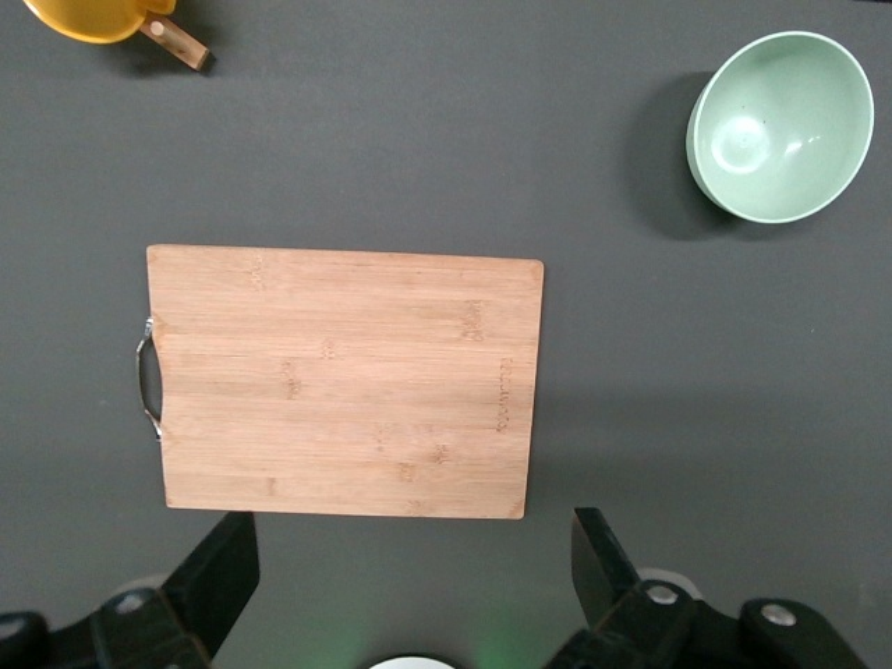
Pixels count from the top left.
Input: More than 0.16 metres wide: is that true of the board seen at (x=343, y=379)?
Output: Yes.
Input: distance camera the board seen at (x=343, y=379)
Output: I'd estimate 0.472 metres.
